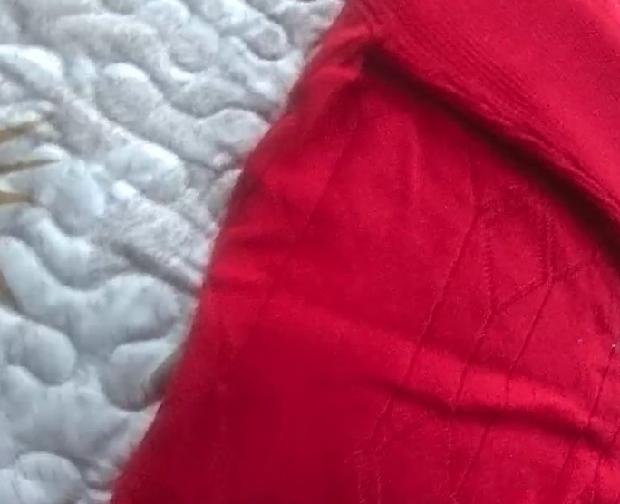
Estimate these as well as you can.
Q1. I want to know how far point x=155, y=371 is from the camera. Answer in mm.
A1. 160

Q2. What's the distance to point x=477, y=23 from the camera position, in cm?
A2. 21.3

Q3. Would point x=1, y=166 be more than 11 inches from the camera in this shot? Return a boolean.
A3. False

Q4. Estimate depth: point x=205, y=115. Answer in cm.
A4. 17.2

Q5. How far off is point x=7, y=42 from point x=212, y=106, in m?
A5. 0.071

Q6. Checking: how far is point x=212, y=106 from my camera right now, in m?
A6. 0.173

